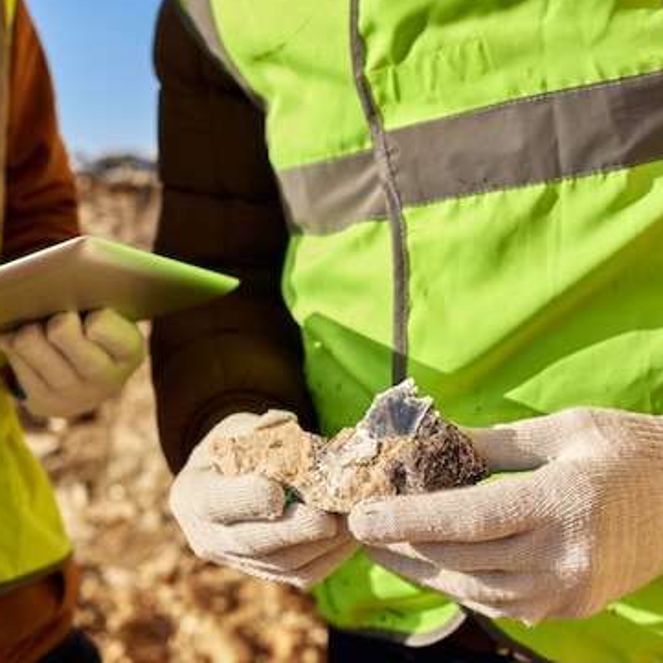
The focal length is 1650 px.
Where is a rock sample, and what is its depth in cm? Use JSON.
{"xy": [357, 452], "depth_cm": 79.9}
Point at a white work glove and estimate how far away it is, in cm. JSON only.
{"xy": [559, 515], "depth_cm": 73.8}
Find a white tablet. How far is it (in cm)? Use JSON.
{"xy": [6, 305], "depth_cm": 91.6}
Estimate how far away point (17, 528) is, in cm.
106.8
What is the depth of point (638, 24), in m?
0.829
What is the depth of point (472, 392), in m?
0.891
